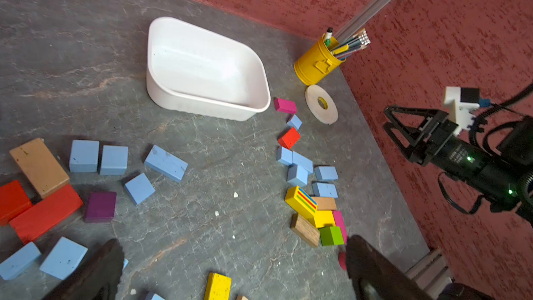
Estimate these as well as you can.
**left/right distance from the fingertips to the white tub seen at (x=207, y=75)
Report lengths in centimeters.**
Left by 5.9 cm

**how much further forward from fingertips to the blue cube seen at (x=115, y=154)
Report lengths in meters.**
0.188 m

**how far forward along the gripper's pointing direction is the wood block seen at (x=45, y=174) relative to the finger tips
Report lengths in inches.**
5.5 in

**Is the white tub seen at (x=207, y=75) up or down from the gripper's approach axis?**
Down

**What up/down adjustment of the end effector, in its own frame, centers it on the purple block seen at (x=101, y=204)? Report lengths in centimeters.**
Down by 11.8 cm

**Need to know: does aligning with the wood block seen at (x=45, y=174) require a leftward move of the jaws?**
Yes

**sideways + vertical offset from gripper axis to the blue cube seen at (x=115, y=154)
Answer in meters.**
Left by 0.159 m, down by 0.087 m

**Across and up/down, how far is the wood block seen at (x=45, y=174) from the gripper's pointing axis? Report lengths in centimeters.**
Left by 21.2 cm, down by 7.8 cm

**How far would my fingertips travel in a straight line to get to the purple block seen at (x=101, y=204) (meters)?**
0.239 m

